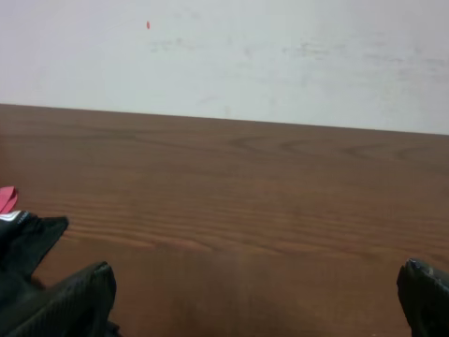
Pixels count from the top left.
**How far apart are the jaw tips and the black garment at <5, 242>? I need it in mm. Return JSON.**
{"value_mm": 322}

